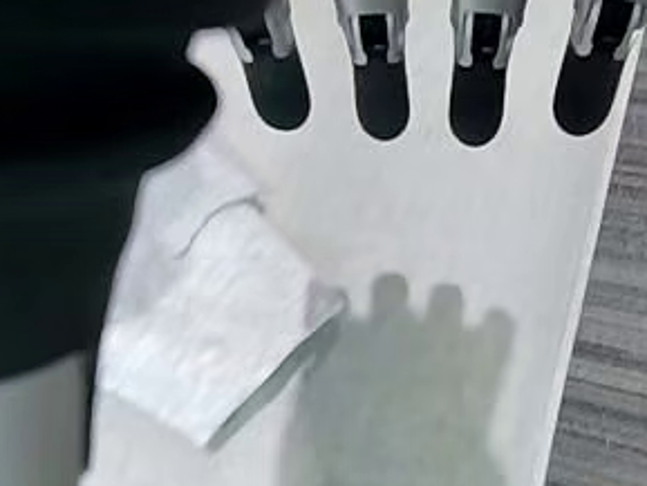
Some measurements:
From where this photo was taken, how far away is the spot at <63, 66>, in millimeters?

~53 millimetres

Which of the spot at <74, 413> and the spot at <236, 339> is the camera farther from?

the spot at <236, 339>

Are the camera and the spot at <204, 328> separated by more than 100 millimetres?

yes

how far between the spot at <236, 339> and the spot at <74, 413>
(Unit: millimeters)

~153 millimetres

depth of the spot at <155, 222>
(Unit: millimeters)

~242 millimetres

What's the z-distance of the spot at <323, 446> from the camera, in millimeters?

~223 millimetres

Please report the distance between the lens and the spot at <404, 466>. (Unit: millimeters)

~212 millimetres

